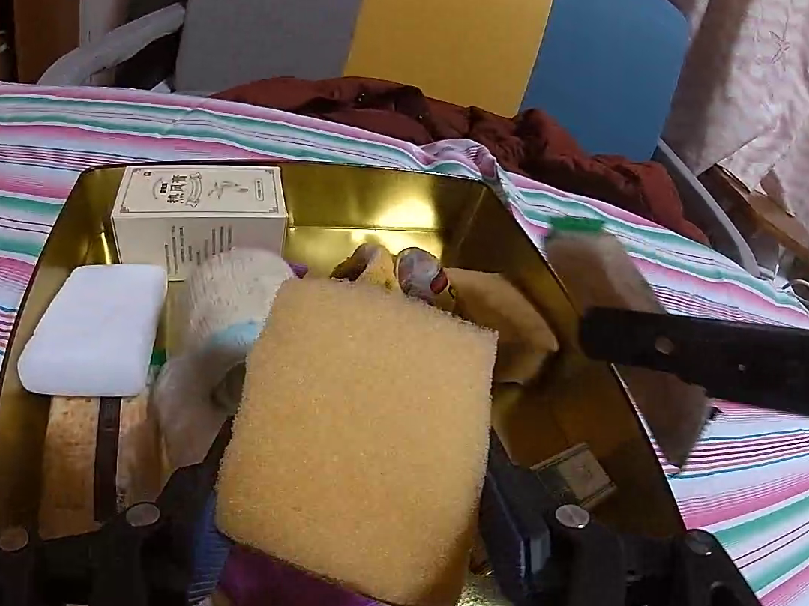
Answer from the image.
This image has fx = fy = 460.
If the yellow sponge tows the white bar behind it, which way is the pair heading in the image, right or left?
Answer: right
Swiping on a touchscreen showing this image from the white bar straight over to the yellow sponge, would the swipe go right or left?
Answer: right
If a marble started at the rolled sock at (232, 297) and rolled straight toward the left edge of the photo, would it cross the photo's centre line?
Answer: no
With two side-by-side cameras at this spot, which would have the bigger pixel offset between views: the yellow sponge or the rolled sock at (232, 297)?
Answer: the yellow sponge
